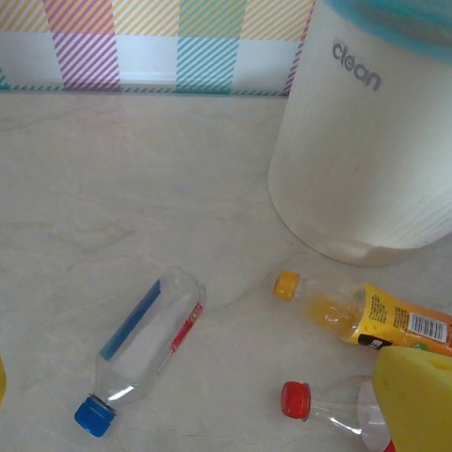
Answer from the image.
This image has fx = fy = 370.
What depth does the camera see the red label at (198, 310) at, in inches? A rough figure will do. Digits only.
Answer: 14
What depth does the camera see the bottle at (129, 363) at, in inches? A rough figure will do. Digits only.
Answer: 13
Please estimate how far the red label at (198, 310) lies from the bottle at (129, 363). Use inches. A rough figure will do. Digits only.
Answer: 3
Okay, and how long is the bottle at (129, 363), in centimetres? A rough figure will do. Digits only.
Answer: 17
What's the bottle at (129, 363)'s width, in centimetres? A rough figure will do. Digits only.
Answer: 5
